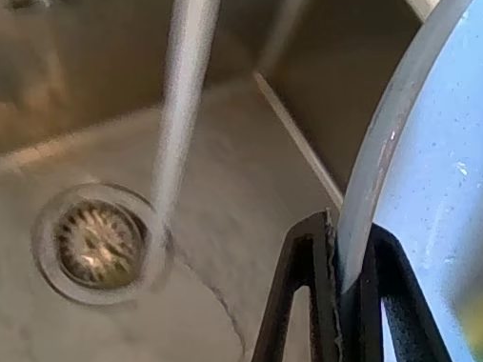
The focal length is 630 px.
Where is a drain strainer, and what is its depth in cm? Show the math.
Location: (92, 233)
Edge pixels: (81, 186), (110, 302)
Size in the image = sqrt((110 - 81)^2 + (302 - 186)^2) = 120 px
True size: about 11.5 cm
Depth = focal length * true size / size in the image = 630 * 11.5 / 120 = 60.4 cm
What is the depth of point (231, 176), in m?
0.638
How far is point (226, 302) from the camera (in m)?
0.590
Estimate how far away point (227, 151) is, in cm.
64.7
